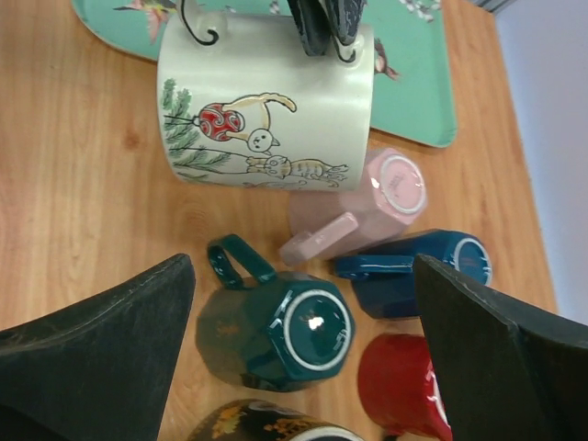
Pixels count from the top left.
If the picture were mirrored top-to-bottom, would the teal mug near 275,334 then sit nearer the top edge than the red mug near 401,403? no
With only rightward moves allowed in the camera's view, which of the red mug near 401,403 or the teal mug near 275,334 should be moved to close the gap between them? the teal mug
If a robot that mixes up left and right were told to grab the one on the left in this view, which of the red mug near 401,403 or the teal mug near 275,334 would it grab? the red mug
